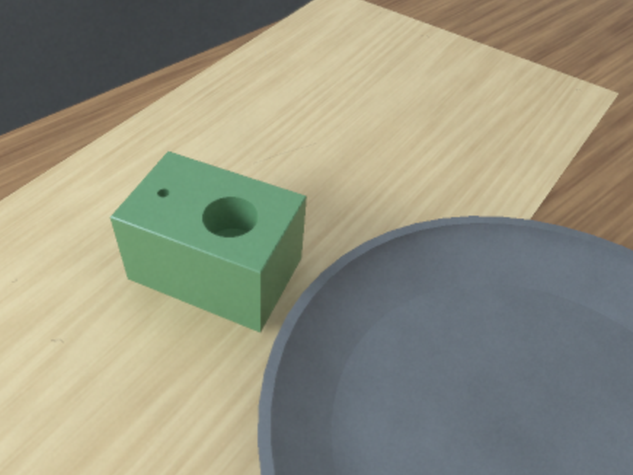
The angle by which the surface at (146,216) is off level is 0°.
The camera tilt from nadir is 42°.
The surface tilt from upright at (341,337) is 67°.
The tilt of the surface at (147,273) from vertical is 0°.
